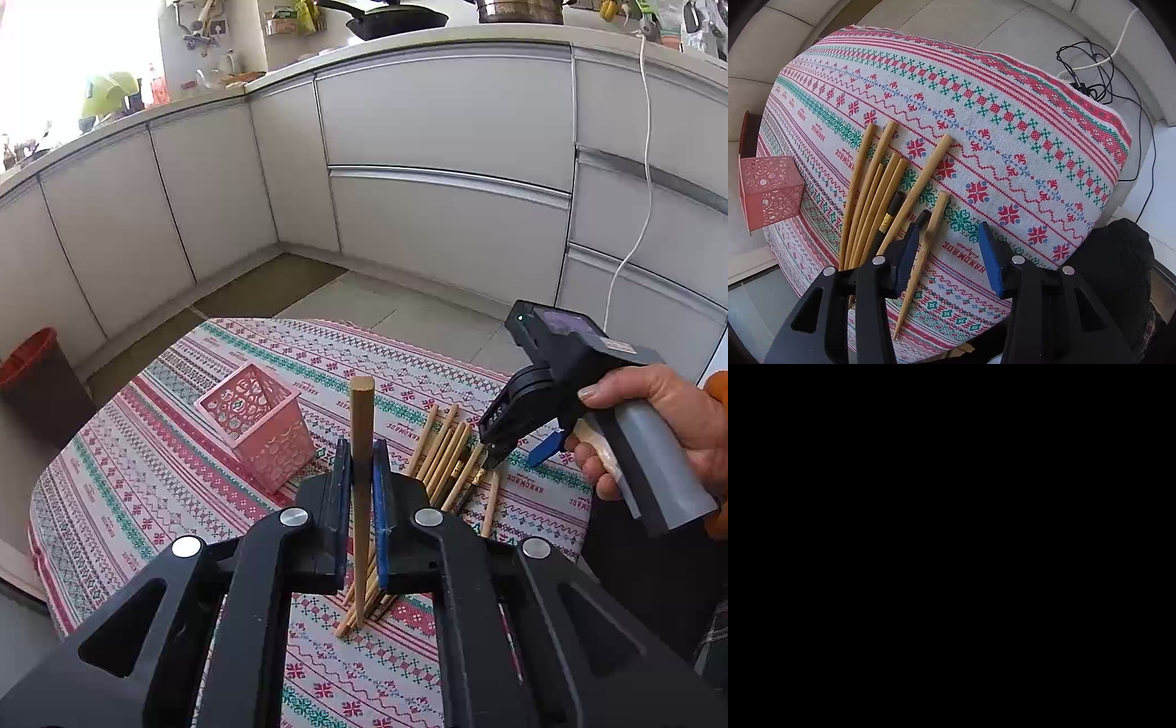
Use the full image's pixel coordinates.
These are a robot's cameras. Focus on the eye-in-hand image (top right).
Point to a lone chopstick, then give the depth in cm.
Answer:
[924,252], 13.3 cm

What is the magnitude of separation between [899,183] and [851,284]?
89 millimetres

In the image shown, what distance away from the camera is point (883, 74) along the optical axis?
0.424 ft

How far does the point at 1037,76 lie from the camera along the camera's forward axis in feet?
0.36

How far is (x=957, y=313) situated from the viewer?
138 millimetres

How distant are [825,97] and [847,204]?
0.456 feet

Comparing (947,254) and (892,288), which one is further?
(947,254)

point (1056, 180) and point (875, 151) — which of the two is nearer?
point (1056, 180)

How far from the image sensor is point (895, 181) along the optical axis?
133mm

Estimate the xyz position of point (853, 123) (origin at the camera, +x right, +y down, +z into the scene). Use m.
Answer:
(-0.095, -0.060, 0.144)

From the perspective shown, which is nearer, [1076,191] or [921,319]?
[1076,191]

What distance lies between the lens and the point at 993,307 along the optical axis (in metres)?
0.13

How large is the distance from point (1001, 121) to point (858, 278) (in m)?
0.12

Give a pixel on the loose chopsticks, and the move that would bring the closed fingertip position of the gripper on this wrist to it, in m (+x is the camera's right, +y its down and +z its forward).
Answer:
[873, 189], offset (-0.067, -0.033, 0.011)

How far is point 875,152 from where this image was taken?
5.29 inches

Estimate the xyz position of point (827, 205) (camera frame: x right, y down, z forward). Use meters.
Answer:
(-0.141, 0.024, 0.165)

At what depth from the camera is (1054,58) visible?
11.57 inches

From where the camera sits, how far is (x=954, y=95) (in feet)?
0.38

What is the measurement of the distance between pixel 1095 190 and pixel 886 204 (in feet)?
0.56
